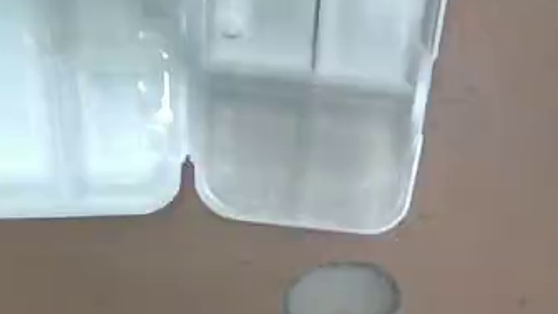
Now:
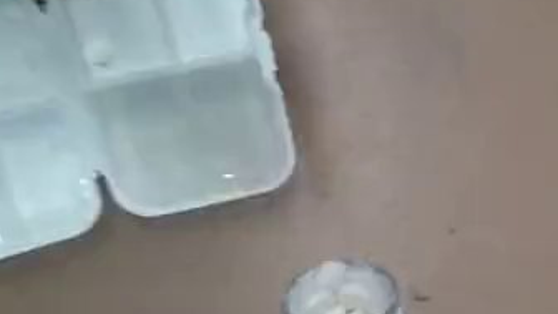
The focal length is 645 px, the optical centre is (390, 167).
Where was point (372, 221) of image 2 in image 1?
[448, 274]
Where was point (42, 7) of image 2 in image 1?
out of view
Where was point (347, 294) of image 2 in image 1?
moved
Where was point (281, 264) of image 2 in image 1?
hidden
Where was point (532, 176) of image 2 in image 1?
out of view
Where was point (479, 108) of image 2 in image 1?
out of view
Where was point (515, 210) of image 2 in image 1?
out of view
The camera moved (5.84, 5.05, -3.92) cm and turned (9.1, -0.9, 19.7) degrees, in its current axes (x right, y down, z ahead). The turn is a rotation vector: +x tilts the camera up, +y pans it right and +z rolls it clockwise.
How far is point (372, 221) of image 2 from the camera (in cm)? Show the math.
Match in image 1: (448, 274)
Lens distortion: small
Without the rotation = (448, 274) rotated by (-9.1, 0.9, -19.7) degrees = (512, 352)
Disparity in x = 512 − 372 = 140 px
Pixels from centre = 512 − 390 = 122 px
Depth = (focal length × move right − pixels from centre × move ahead) / disparity = (645 × 5.84 − 122 × (-3.92)) / 140 = (3766.8 − (-478.24)) / 140 = 4245.04 / 140 = 30.3 cm
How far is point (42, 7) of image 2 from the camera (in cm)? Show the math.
Match in image 1: out of view, so can't triangulate
Depth by eye ≈ 23.6 cm
